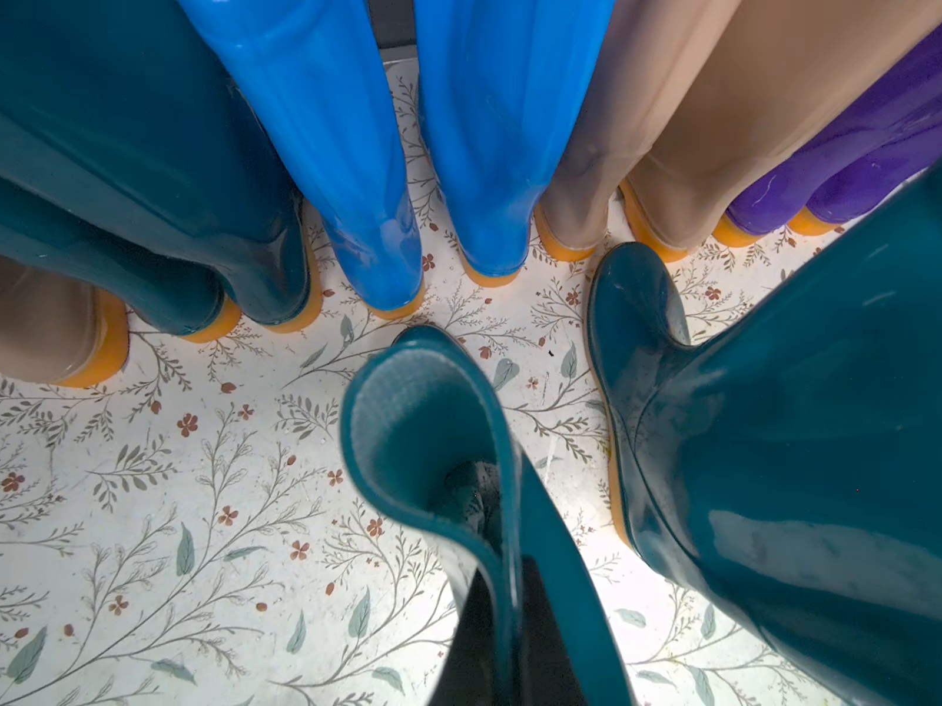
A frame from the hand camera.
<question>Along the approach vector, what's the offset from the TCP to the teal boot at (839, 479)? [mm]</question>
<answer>38 mm.</answer>
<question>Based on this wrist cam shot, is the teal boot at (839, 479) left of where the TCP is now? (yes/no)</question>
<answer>No.</answer>
